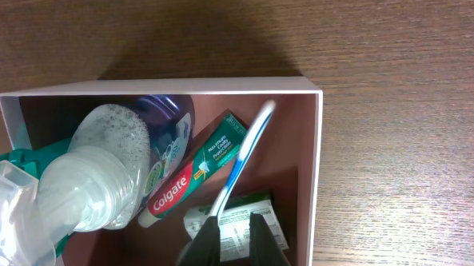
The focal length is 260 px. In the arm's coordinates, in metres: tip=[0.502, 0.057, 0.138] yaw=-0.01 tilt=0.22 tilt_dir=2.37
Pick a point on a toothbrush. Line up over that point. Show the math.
Toothbrush: at (260, 121)
Where the gripper would land: (254, 132)
Error right in the image ≈ 0.005 m
Error up in the image ≈ 0.010 m
Image right, in the arm's axes = (cos(yaw), sin(yaw)) = (cos(-0.01), sin(-0.01)) = (1.000, -0.010)
Image up, in the arm's axes = (-sin(yaw), cos(yaw)) = (0.010, 1.000)
Move = error right · image right + error up · image up = 0.005 · (1.000, -0.010) + 0.010 · (0.010, 1.000) = (0.005, 0.010) m
Goal = tip + move = (0.502, 0.057) + (0.005, 0.010) = (0.507, 0.067) m
Distance to move = √(0.005² + 0.010²) = 0.011 m
Lined up to begin with (within 0.02 m)? 0.011 < 0.02, so yes
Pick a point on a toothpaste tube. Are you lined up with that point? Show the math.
Toothpaste tube: at (217, 152)
Where the gripper would land: (254, 132)
Error right in the image ≈ -0.033 m
Error up in the image ≈ -0.018 m
Image right, in the arm's axes = (cos(yaw), sin(yaw)) = (cos(-0.01), sin(-0.01)) = (1.000, -0.010)
Image up, in the arm's axes = (-sin(yaw), cos(yaw)) = (0.010, 1.000)
Move = error right · image right + error up · image up = -0.033 · (1.000, -0.010) + (-0.018) · (0.010, 1.000) = (-0.033, -0.018) m
Goal = tip + move = (0.502, 0.057) + (-0.033, -0.018) = (0.469, 0.039) m
Distance to move = √((-0.033)² + (-0.018)²) = 0.038 m
Lined up (within 0.02 m)? 0.038 ≥ 0.02, so no
